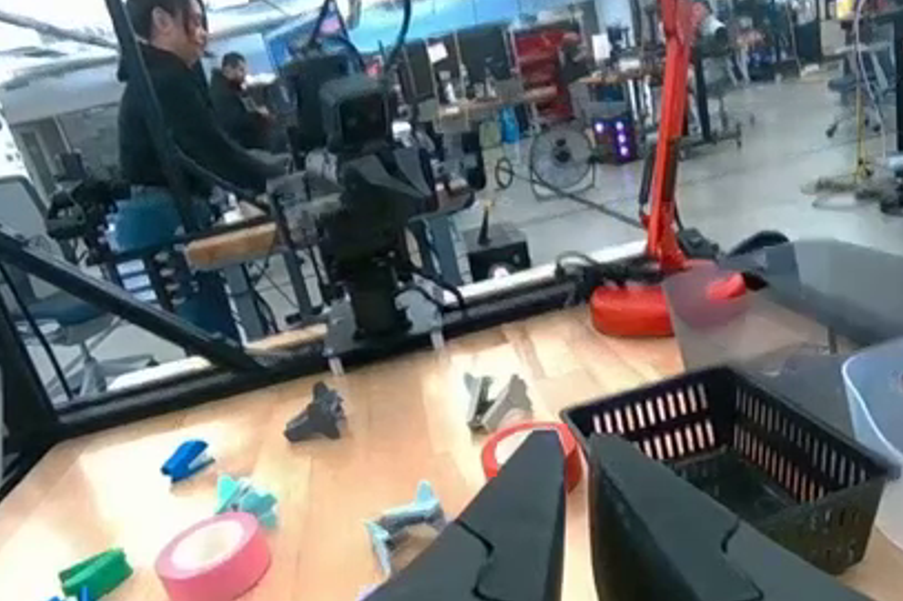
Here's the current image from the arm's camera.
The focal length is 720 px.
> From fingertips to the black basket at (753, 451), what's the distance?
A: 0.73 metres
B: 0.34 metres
B: 0.34 metres
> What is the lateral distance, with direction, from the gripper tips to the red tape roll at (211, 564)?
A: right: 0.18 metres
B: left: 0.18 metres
B: left: 0.18 metres
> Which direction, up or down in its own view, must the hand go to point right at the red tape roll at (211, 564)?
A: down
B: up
A: down
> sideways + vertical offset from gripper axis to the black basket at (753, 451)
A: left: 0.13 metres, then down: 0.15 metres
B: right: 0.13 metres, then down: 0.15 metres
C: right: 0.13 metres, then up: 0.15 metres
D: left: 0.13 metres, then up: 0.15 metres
B: right: 0.13 metres, then down: 0.15 metres
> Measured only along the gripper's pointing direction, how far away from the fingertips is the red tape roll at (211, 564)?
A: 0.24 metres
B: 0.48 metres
A: 0.24 metres
